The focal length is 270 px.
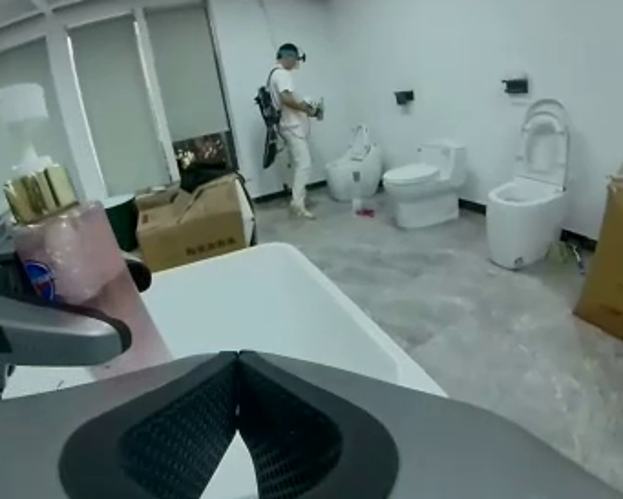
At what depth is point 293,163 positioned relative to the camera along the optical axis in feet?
8.612

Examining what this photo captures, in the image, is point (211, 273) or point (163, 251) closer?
point (211, 273)

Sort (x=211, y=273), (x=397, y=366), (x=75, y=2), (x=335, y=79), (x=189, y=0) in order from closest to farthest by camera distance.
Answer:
(x=397, y=366), (x=211, y=273), (x=75, y=2), (x=189, y=0), (x=335, y=79)

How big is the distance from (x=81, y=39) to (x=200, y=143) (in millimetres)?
1838

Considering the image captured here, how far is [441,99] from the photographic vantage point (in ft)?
7.361

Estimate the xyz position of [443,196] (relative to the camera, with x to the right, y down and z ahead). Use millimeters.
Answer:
(1097, -412, 2232)

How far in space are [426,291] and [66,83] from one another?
367.2 cm

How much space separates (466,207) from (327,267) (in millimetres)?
1525

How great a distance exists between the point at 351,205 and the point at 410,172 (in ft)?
2.759

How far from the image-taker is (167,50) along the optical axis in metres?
2.255

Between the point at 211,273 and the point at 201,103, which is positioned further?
the point at 201,103

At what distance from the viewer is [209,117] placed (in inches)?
109.34

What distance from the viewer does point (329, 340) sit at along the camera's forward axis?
28.30 inches

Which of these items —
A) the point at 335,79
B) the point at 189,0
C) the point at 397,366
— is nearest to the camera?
the point at 397,366

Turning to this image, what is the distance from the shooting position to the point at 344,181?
9.328ft

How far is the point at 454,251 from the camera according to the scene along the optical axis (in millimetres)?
1913

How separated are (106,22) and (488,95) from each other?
12.324ft

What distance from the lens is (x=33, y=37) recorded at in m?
1.393

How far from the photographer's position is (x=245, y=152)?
3019 mm

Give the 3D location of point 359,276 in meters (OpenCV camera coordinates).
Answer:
(0.303, 0.175, 1.793)

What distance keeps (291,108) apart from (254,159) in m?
0.912

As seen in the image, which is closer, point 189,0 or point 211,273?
point 211,273

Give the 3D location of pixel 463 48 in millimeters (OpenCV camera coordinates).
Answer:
(1315, -1551, 1838)
